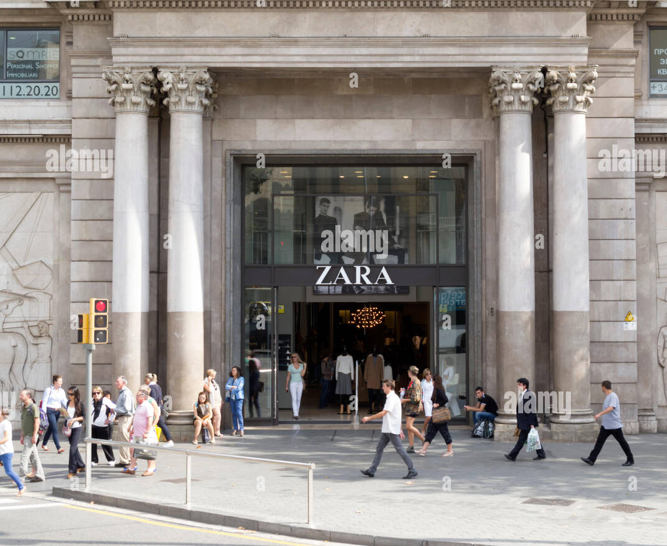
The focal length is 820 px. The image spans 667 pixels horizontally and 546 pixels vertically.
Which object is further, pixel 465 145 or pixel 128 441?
pixel 465 145

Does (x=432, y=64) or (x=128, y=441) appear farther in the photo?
(x=432, y=64)

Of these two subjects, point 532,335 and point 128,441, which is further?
point 532,335

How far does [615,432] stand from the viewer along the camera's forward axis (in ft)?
53.8

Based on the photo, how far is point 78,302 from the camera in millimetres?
21759

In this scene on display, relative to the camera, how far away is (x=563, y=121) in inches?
807

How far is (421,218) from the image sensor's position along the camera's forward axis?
23.2 meters

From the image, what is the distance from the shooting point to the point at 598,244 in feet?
70.2

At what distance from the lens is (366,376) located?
2460 centimetres

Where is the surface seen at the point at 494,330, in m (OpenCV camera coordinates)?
(4.28, 1.52, 21.74)

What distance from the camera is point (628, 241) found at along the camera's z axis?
21.4 m

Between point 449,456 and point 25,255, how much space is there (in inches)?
504

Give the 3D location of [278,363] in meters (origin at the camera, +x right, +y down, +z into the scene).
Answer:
(-1.54, 2.54, 23.19)

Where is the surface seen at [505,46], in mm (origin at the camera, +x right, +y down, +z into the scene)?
(4281, -5637, 20337)

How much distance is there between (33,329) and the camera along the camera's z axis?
74.0 ft

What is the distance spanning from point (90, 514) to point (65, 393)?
8.30 m

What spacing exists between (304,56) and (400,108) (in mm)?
3108

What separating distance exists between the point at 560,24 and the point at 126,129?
438 inches

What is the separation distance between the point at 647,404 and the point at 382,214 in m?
8.84

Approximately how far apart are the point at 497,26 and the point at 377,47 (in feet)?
9.97

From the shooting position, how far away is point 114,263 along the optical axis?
67.6 ft
